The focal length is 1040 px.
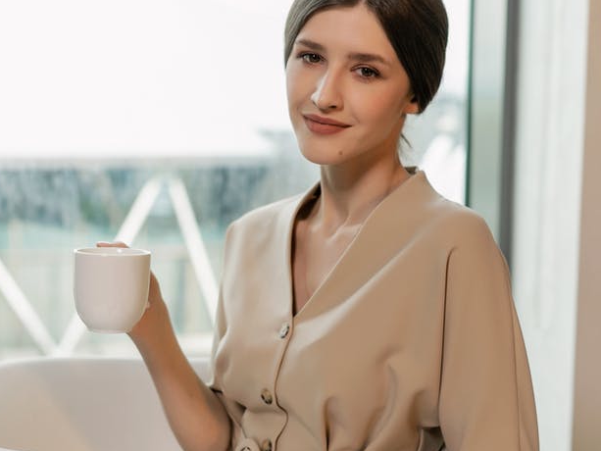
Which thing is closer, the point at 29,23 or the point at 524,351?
the point at 524,351

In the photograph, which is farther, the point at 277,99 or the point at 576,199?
the point at 277,99

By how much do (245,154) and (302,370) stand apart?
1.10 m

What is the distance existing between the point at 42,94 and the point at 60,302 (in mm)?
440

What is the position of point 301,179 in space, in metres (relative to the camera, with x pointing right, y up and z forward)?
(0.00, 0.10, 2.31)

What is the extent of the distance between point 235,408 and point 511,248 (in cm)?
98

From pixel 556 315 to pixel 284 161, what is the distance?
680mm

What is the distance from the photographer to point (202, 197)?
2.26m

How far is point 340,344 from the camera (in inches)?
47.4

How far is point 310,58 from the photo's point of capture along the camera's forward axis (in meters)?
1.24

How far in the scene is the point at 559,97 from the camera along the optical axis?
2.00m

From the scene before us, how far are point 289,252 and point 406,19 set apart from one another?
1.11 ft

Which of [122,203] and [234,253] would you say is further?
[122,203]

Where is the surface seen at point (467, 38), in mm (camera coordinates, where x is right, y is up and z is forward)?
(365, 409, 2282)

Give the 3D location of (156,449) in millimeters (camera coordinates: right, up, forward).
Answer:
(-243, -378, 1736)

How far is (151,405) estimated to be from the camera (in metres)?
1.74

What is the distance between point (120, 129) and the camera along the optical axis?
2.18 metres

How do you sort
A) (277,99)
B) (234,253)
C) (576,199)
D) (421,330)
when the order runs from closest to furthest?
(421,330)
(234,253)
(576,199)
(277,99)

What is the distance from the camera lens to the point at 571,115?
1945 millimetres

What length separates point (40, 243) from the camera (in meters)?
2.16

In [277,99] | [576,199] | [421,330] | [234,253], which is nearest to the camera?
[421,330]

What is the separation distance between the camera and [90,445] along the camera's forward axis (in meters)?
1.70

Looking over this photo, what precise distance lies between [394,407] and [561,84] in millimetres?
1017
